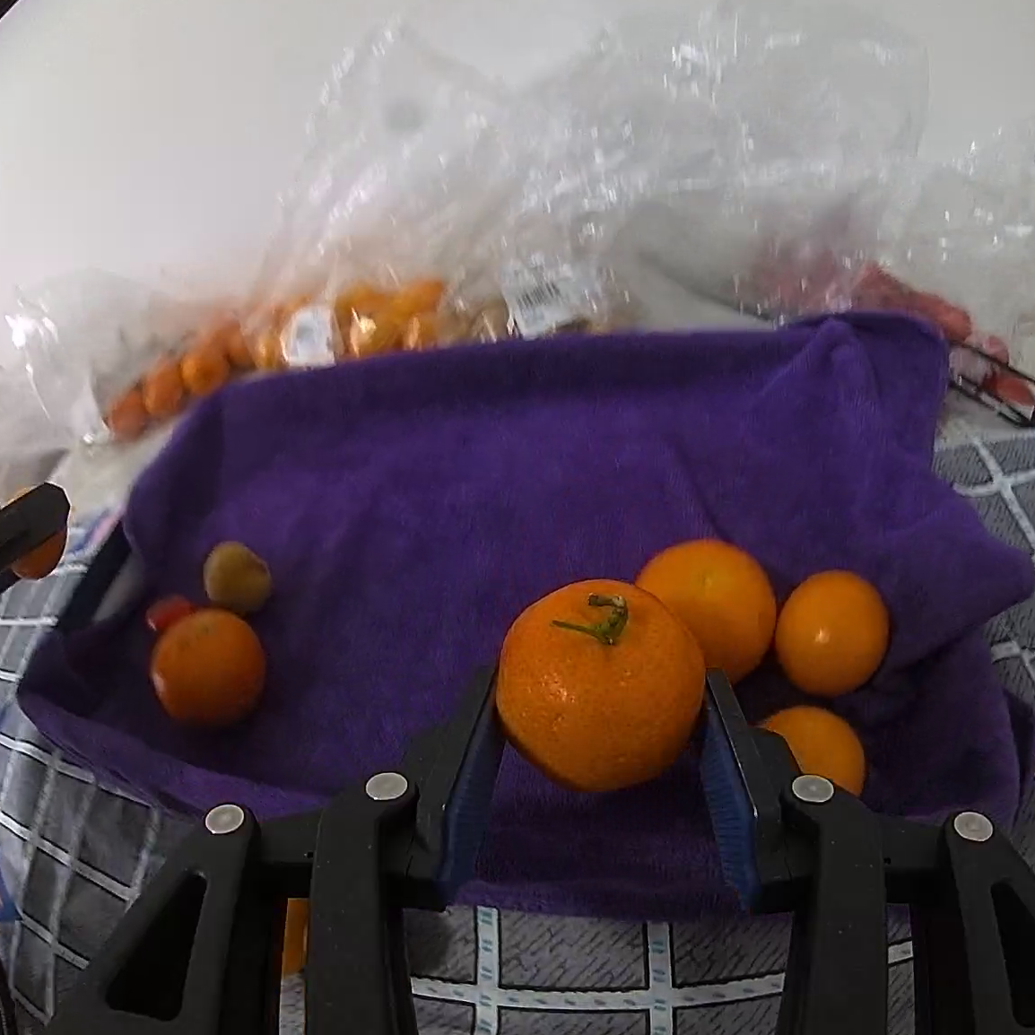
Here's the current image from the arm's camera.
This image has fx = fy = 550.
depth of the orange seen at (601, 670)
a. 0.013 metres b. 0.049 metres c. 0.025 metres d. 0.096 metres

d

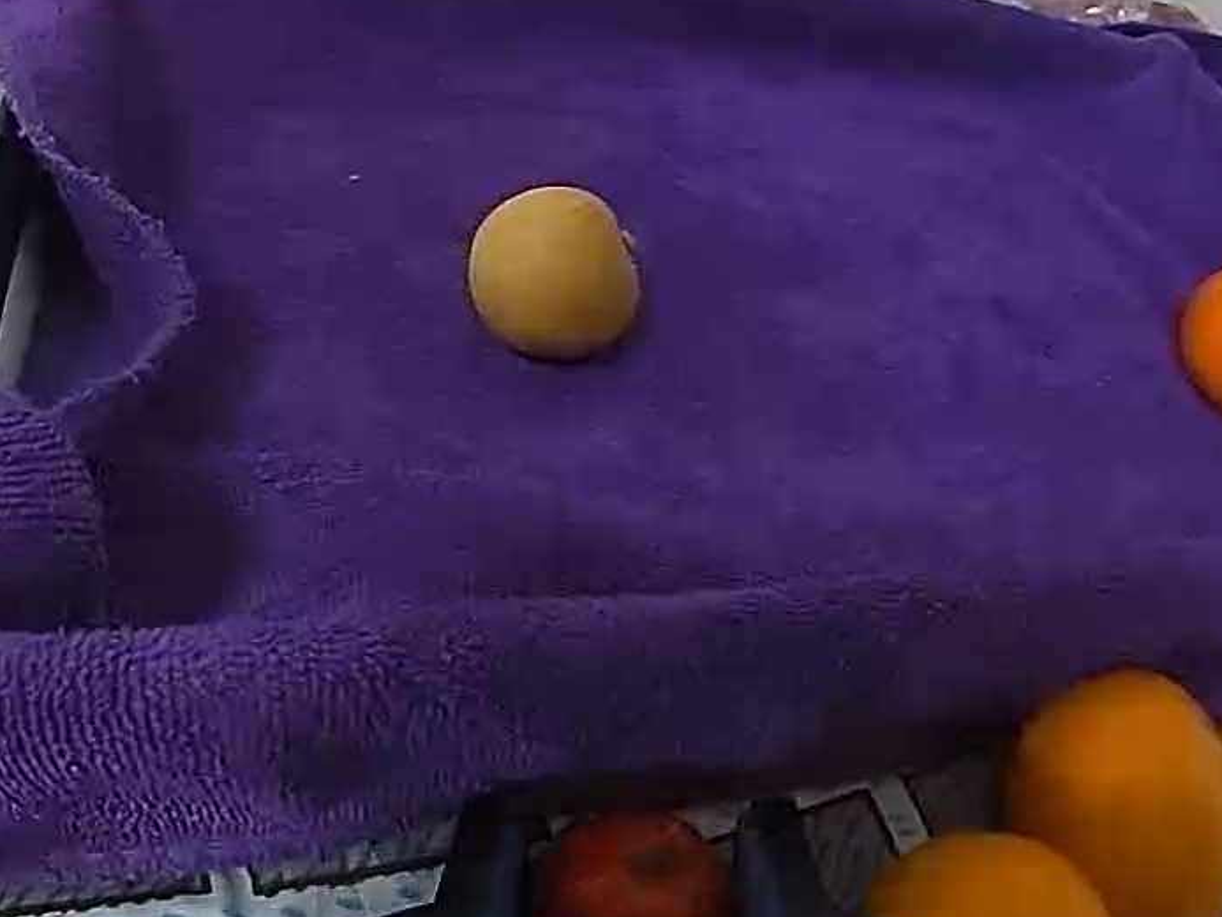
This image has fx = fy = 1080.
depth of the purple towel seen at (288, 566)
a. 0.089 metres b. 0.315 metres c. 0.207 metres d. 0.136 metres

d

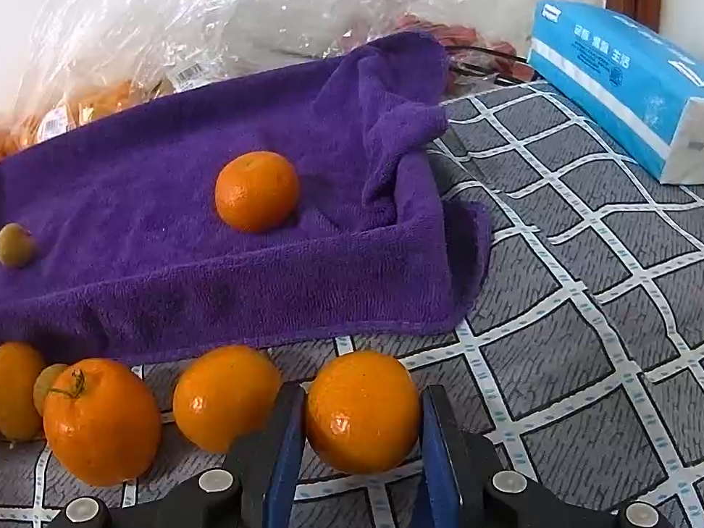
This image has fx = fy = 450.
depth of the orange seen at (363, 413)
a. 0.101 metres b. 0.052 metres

a

